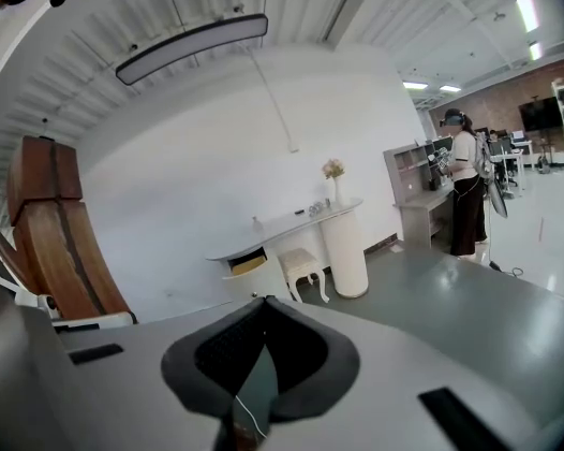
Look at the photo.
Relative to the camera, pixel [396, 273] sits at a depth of 1.27 meters.
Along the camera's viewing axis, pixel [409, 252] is 1.44 meters out.
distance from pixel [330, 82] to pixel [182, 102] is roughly 1.57 meters
